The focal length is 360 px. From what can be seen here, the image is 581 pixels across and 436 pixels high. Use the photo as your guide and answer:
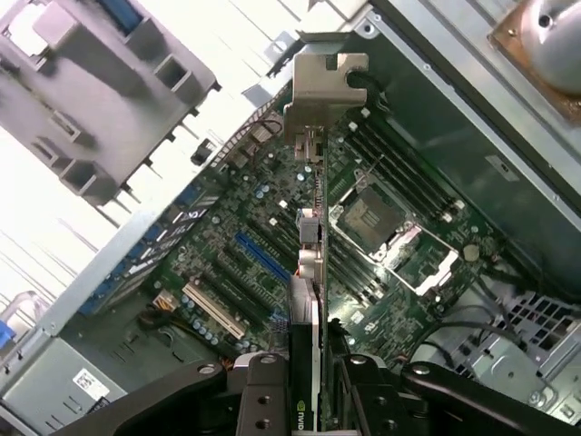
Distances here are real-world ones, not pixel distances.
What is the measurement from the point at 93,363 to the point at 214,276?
16.3cm

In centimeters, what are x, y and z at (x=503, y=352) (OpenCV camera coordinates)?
(20.7, 12.7, 34.2)

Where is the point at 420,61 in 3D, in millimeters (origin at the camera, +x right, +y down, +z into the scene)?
(94, -115, 255)

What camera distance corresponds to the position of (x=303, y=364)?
0.124 metres

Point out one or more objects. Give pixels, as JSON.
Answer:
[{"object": "card", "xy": [310, 273]}]

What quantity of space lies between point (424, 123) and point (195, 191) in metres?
0.222

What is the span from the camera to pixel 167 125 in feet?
1.356

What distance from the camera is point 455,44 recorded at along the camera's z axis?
0.422 meters

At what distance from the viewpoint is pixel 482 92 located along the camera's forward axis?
1.405 ft

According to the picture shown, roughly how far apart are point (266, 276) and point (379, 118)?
0.219 meters

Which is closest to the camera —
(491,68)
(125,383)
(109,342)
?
(125,383)

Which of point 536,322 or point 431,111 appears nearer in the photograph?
point 431,111

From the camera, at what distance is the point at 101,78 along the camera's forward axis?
35.0cm

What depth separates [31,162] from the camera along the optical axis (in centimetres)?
41.4

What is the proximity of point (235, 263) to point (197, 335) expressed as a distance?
0.308ft

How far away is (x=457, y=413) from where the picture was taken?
88 mm

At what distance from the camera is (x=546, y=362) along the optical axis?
13.67 inches

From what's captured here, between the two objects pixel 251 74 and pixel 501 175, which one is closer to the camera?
pixel 501 175
